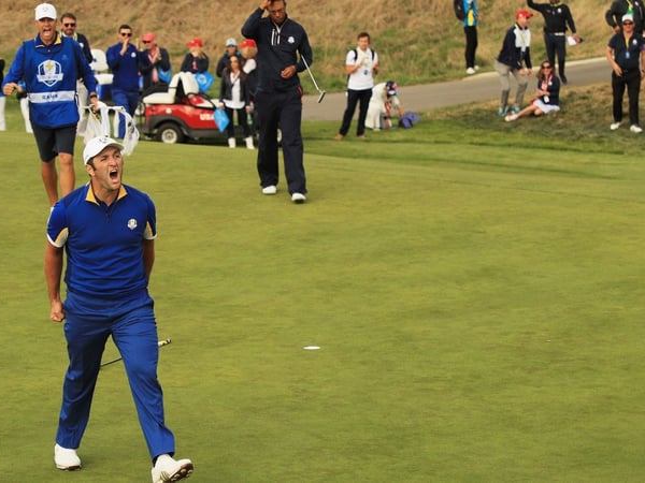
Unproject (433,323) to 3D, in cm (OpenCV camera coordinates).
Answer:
(93, 69, 1172)

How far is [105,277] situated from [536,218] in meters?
8.20

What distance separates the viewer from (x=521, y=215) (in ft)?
51.4

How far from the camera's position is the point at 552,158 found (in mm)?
24137

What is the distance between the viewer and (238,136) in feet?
88.0

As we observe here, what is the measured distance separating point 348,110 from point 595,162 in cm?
562

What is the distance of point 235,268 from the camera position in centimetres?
1373

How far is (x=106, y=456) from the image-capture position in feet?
28.6

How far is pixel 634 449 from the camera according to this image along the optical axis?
8631 millimetres

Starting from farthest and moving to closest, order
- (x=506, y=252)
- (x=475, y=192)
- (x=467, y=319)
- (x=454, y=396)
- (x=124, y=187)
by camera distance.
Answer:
(x=475, y=192), (x=506, y=252), (x=467, y=319), (x=454, y=396), (x=124, y=187)

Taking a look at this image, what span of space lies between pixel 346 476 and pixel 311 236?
22.5ft

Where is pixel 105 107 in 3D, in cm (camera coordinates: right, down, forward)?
(-216, -133, 1397)

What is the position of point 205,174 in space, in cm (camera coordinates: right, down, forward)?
(-153, -88, 1839)

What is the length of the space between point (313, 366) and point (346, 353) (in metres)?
0.43

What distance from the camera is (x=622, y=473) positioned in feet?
26.9

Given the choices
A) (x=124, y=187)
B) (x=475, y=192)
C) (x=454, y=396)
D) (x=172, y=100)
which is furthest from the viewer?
(x=172, y=100)

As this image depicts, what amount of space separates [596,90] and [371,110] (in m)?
5.03

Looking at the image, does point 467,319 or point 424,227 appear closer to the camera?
point 467,319

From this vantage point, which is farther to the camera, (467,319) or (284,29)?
(284,29)

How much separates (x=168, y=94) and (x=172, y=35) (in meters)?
21.9

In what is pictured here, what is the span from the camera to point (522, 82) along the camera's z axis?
2922 cm

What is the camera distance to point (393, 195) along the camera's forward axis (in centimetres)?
1688

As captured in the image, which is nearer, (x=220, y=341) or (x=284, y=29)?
(x=220, y=341)
